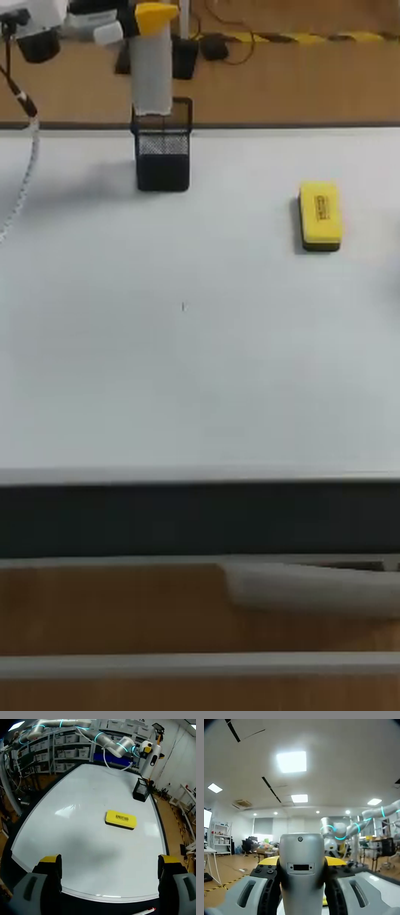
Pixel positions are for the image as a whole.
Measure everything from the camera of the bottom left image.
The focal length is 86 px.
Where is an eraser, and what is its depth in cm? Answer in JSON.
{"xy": [120, 820], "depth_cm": 29.0}
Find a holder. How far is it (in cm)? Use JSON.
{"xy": [141, 790], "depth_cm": 39.1}
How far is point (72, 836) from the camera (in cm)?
24.9
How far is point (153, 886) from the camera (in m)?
0.18
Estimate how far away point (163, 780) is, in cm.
218.6
